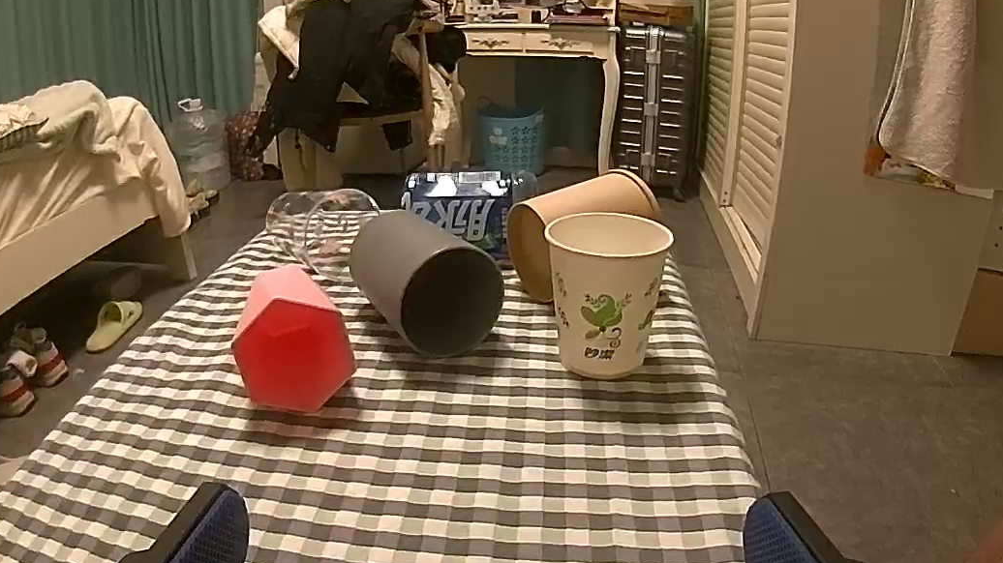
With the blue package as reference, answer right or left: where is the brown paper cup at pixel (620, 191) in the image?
right
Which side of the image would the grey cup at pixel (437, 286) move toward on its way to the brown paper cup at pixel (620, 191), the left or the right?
right
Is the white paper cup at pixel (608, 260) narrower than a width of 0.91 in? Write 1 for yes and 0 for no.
0
